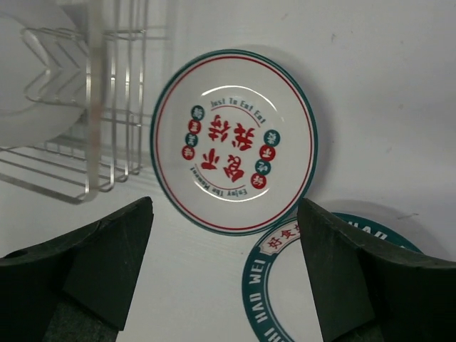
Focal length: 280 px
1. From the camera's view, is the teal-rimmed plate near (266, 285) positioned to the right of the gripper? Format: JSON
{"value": true}
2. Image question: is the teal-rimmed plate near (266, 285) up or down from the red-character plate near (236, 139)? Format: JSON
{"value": "down"}
